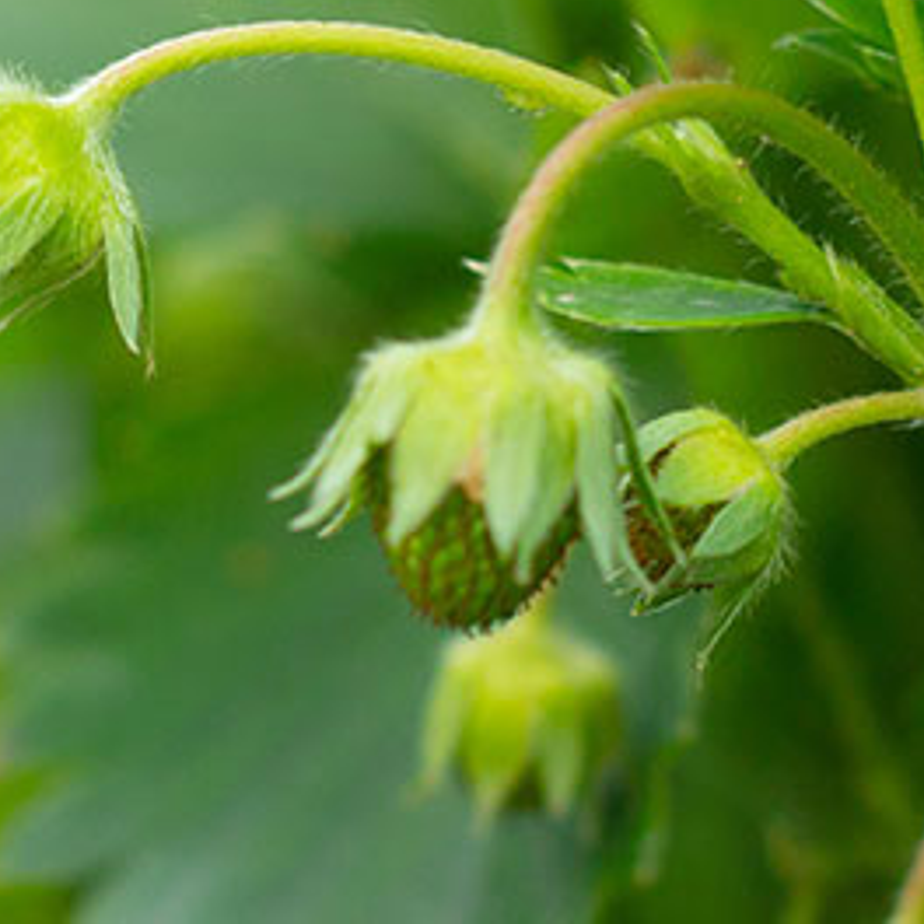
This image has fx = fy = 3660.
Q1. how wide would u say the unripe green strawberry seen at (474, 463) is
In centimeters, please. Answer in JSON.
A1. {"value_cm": 1.2}

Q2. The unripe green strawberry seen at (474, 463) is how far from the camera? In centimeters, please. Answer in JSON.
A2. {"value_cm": 12.0}

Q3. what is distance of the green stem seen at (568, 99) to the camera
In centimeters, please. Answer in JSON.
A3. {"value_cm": 12.7}

